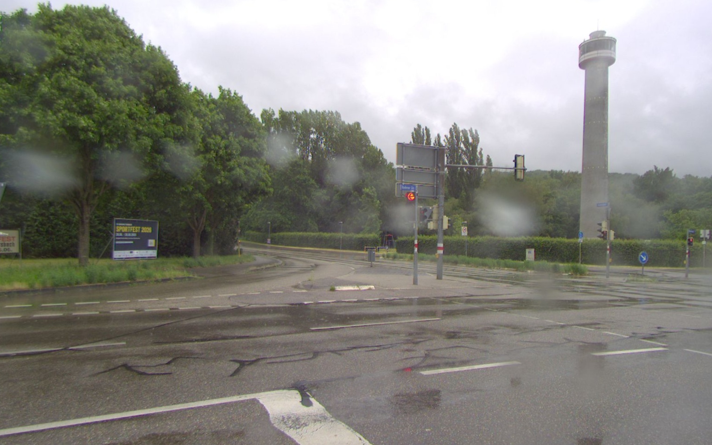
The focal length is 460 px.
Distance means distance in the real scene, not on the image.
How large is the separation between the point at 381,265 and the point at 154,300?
15.4 m

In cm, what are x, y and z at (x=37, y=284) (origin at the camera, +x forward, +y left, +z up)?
(1366, 957, -179)

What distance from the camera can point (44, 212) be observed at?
37.2 meters

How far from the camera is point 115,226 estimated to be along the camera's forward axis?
82.4 ft

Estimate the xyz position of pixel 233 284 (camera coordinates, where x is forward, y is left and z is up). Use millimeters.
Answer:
(14765, 3972, -1960)

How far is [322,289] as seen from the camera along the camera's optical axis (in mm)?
13791

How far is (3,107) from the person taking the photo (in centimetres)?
1795

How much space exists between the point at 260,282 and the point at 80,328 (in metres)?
11.6

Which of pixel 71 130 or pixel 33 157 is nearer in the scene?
pixel 71 130

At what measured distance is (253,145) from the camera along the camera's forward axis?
30474 millimetres

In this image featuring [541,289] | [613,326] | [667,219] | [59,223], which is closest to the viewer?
[613,326]

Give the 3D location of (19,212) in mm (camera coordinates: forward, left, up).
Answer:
(35918, 26455, 753)

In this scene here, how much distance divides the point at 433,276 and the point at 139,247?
17.4 meters

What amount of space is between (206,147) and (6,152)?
16.2m

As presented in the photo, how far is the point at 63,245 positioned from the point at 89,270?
27.1 meters

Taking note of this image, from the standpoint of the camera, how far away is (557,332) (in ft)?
25.3

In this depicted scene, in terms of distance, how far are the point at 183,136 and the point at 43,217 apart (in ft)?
70.1

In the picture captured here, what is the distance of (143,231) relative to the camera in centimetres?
2690

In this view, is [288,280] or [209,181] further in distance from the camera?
[209,181]

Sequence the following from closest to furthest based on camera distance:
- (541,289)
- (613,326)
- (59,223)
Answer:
(613,326), (541,289), (59,223)

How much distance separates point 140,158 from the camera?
806 inches

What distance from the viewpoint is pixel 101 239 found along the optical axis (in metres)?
38.9
